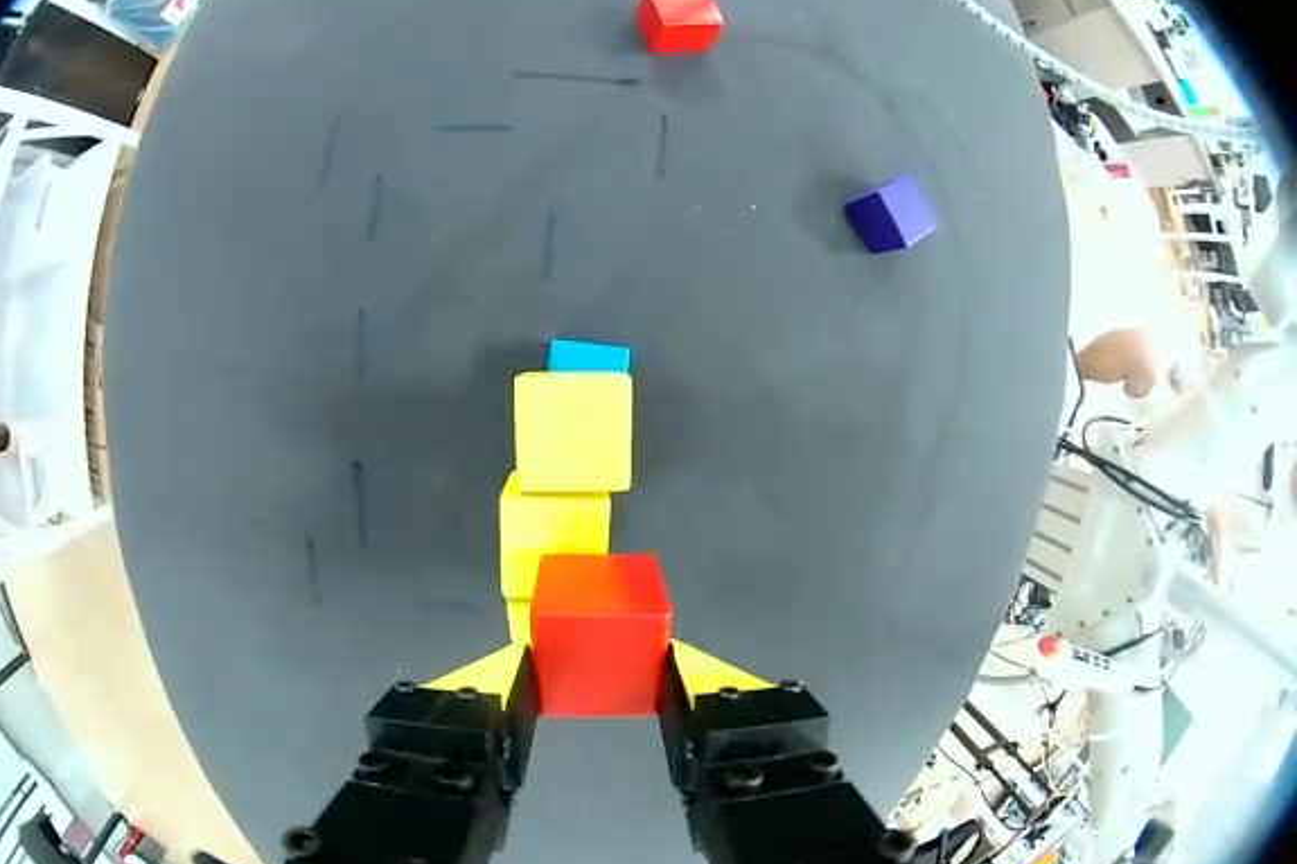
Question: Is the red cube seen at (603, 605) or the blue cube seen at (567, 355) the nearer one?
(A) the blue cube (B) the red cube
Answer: B

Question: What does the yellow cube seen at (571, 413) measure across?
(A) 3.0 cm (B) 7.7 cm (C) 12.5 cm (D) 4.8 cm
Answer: A

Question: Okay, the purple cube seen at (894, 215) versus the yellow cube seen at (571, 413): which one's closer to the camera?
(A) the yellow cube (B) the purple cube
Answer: A

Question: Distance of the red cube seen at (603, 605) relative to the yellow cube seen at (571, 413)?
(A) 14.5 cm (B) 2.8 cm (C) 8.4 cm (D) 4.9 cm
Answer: D

